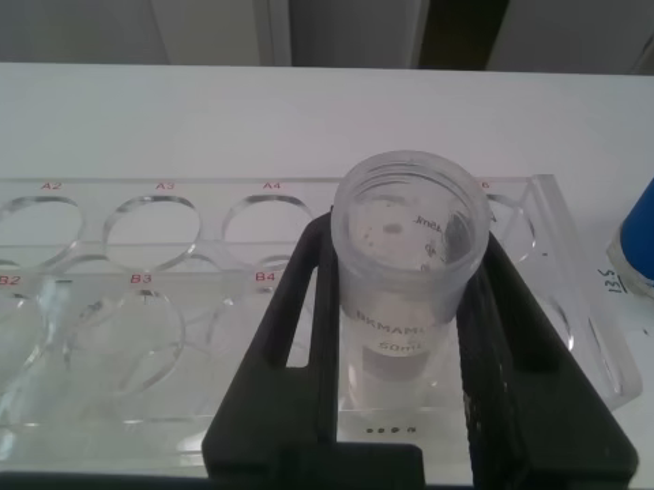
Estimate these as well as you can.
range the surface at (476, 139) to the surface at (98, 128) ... 21.7 centimeters.
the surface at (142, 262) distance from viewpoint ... 20.2 centimeters.
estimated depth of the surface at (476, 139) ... 26.0 centimeters.
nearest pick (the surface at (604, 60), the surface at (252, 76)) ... The surface at (252, 76).
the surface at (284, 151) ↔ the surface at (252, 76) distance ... 7.0 centimeters.
